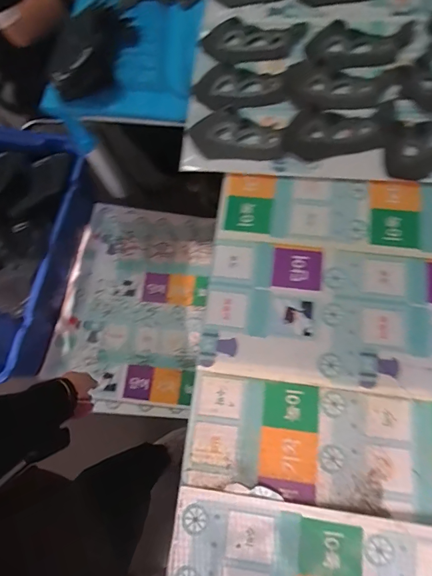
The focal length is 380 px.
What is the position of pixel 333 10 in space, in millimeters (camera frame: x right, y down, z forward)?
(259, -615, 844)

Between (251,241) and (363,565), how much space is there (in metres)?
0.52

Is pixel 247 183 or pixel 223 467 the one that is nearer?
pixel 223 467

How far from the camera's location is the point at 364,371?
612mm

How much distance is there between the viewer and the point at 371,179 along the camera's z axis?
707 millimetres

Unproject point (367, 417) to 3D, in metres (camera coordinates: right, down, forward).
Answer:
(0.234, 0.201, 0.591)

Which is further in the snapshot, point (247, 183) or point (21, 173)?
point (21, 173)

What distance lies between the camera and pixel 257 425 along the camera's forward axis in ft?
1.97

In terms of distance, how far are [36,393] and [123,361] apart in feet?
1.30

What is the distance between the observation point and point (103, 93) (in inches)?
32.54

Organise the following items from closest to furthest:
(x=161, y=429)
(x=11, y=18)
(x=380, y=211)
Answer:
(x=380, y=211) → (x=11, y=18) → (x=161, y=429)

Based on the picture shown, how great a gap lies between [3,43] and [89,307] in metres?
0.74

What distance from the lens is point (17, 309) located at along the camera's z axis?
999mm

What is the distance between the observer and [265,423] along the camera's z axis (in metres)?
0.60

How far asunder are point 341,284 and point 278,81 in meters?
0.45

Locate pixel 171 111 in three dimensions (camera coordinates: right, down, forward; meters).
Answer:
(-0.093, -0.373, 0.802)

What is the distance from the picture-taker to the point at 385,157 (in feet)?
2.35

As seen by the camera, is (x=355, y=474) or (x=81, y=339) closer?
(x=355, y=474)

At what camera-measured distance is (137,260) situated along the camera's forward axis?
111.7 centimetres

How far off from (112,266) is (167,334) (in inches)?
10.53

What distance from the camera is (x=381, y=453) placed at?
1.887 ft

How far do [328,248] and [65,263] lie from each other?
79.6cm

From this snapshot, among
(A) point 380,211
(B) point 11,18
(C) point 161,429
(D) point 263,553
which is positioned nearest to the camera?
(D) point 263,553
